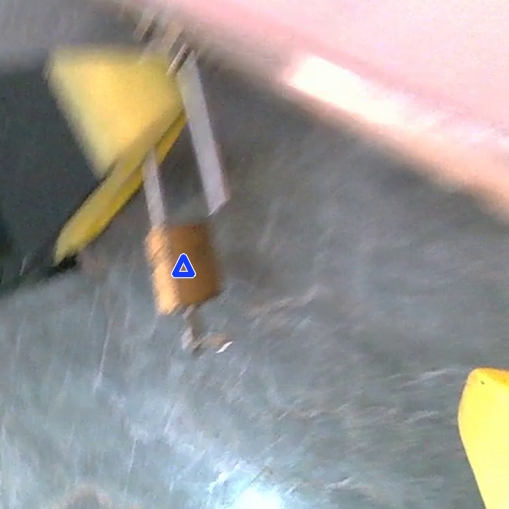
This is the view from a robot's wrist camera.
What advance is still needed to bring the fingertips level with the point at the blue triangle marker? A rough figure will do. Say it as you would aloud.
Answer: Six centimetres
